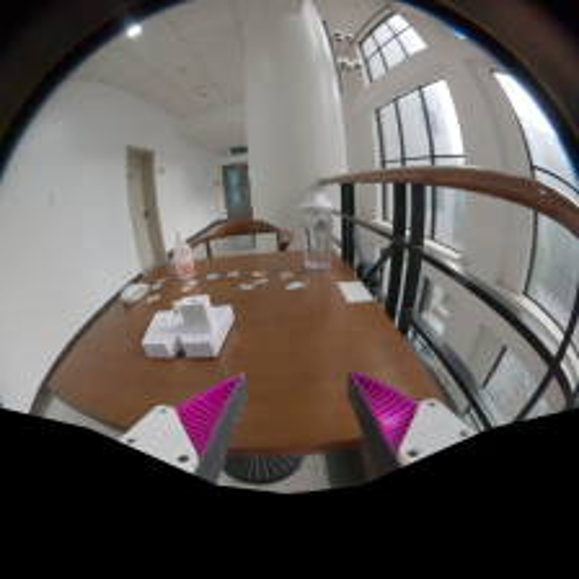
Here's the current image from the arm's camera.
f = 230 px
Check whether the distance from the camera to point x=215, y=179 exceeds 34 ft. No.
i need the depth for point x=391, y=332 Approx. 1.1 ft.
What distance is point x=130, y=148 from the camera at? Approx. 7.0 ft.
Is distance camera to point x=223, y=283 smaller than 1 ft? No.
the camera and point x=164, y=138 more than 5 ft apart? Yes.
